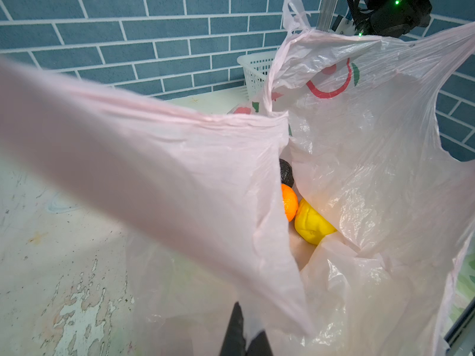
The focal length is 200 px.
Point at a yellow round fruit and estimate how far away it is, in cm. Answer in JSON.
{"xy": [313, 227], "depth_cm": 27.7}
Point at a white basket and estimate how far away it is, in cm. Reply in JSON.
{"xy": [256, 62], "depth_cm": 56.6}
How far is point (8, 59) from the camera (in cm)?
41.4
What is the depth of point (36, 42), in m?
0.420
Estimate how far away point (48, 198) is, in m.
0.342
